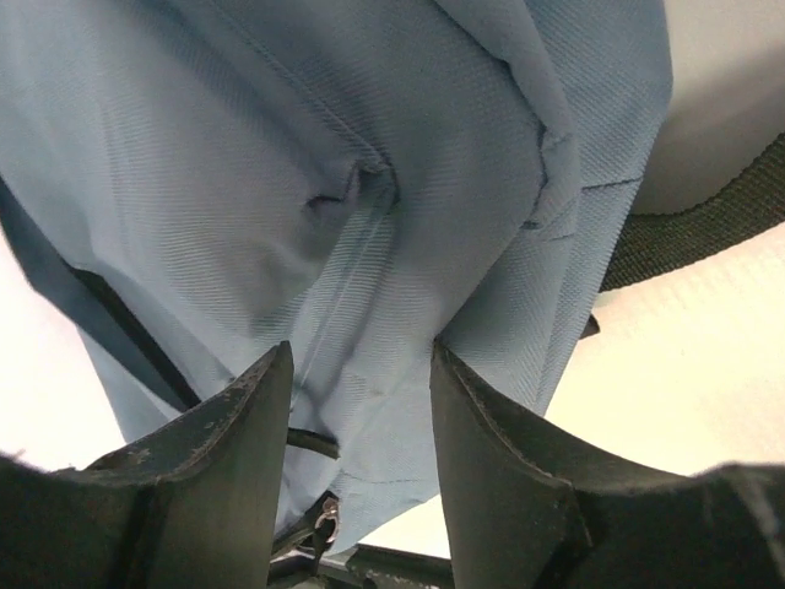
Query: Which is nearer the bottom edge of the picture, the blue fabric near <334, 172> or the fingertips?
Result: The fingertips are closer to the bottom edge than the blue fabric near <334, 172>.
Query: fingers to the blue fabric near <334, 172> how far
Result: 52 mm from the fingertips.
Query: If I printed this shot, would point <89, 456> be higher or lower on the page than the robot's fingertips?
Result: In the shot, point <89, 456> appears lower than the robot's fingertips.
